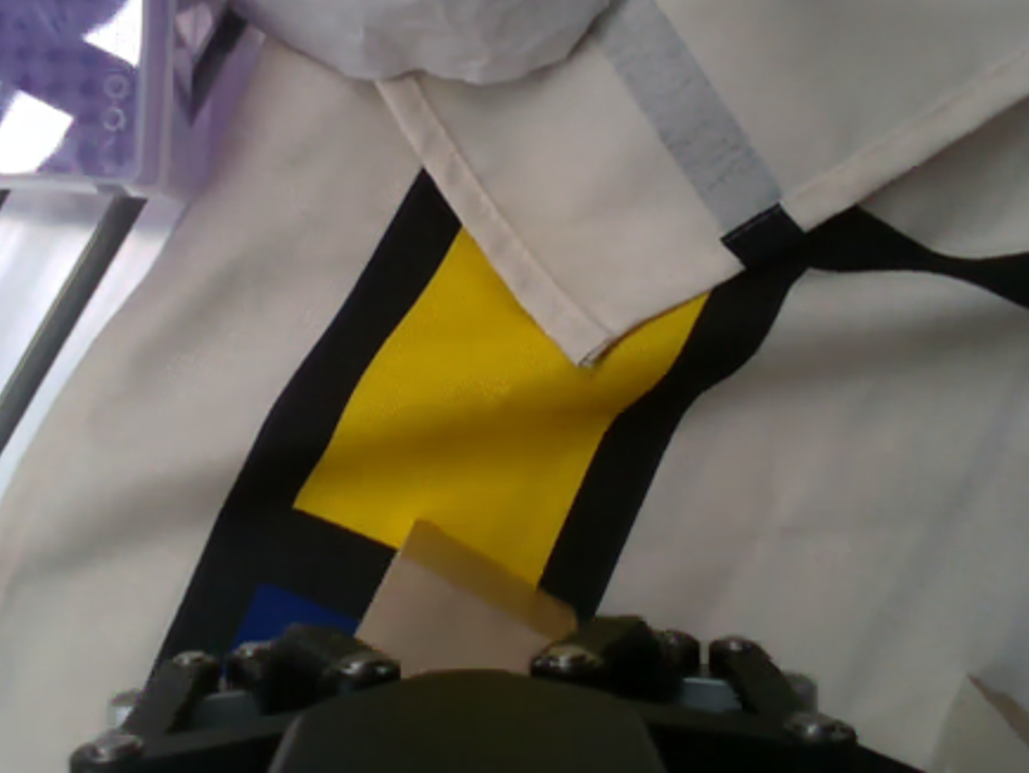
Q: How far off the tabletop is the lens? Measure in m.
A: 0.387
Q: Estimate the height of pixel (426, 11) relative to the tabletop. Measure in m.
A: 0.045
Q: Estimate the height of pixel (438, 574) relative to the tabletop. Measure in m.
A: 0.045
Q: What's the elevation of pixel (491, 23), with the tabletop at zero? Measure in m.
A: 0.037
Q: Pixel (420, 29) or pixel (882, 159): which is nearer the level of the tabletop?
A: pixel (882, 159)
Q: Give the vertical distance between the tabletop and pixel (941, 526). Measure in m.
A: 0.000
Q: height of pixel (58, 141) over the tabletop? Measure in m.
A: 0.051
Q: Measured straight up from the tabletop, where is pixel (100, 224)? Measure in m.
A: 0.000
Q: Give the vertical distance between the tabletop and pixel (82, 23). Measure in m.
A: 0.050
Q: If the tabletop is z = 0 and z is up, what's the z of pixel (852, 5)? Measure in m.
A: 0.015
